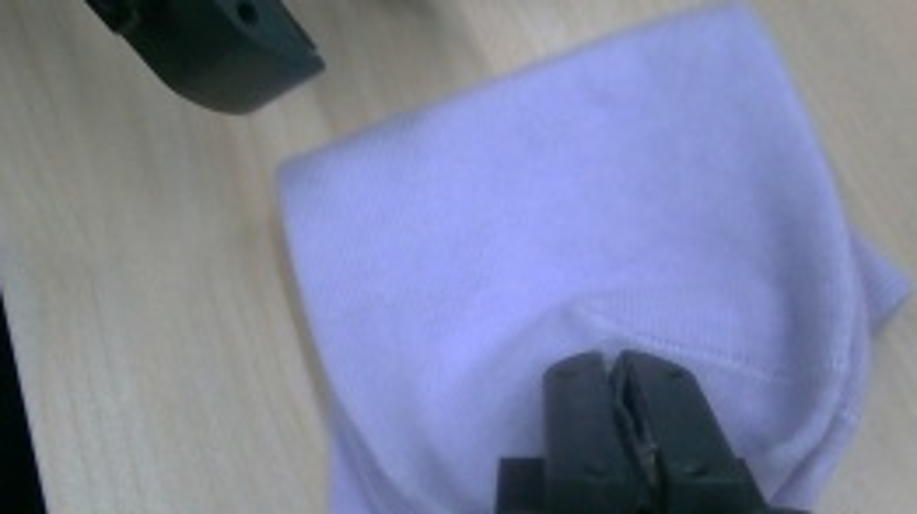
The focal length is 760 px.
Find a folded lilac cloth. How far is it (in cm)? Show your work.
Position in the image: (572, 260)
Edges: (328, 391), (849, 226)
Size in pixels = √((849 − 328)² + (391 − 226)²) = 547 px
Actual size ≈ 7.5 cm
Depth = focal length × actual size / size in pixels = 760 × 7.5 / 547 = 10.4 cm
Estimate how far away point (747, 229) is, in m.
0.104
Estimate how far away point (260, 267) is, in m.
0.142
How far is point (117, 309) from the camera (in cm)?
14.0
